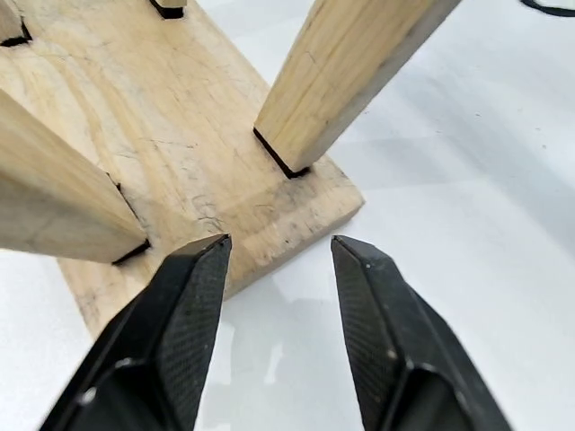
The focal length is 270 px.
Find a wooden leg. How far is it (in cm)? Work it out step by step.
Location: (354, 44)
Edge pixels: (305, 23), (380, 90)
Size in pixels = sqrt((380 - 305)**2 + (90 - 23)**2) = 101 px
Real size ~ 3.7 cm
Distance from the camera = focal length * real size / size in pixels = 270 * 3.7 / 101 = 9.9 cm
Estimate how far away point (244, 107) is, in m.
0.164
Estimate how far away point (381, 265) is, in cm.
7.1
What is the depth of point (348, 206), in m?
0.154
